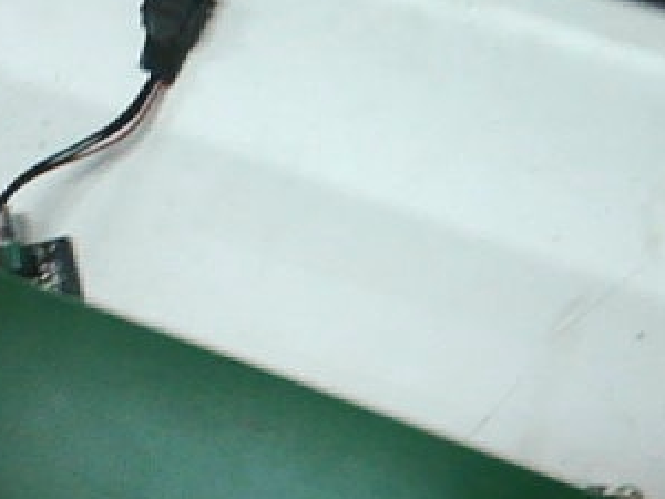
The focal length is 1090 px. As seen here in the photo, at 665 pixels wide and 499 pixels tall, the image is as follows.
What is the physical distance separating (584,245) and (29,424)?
0.624 feet

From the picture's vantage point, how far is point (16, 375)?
1.053 feet

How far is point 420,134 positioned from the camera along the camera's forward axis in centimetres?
39.3

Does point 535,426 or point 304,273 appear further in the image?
point 304,273

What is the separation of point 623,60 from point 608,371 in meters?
0.112

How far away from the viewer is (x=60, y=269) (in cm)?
39.4

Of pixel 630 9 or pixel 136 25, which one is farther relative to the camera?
pixel 136 25

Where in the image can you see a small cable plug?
[174, 21]

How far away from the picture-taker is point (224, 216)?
39.5 centimetres

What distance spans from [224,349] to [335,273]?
4.7cm

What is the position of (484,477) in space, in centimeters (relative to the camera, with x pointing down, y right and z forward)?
(6.2, 4.1, 29.4)

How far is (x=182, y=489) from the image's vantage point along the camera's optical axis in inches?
12.06

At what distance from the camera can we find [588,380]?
36.1 cm

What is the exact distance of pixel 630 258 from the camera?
371mm

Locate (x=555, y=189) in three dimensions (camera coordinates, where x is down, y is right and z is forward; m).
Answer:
(-0.021, 0.078, 0.381)

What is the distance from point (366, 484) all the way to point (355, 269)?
0.337ft

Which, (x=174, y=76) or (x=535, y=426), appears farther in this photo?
(x=174, y=76)

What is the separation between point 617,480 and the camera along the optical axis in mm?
351
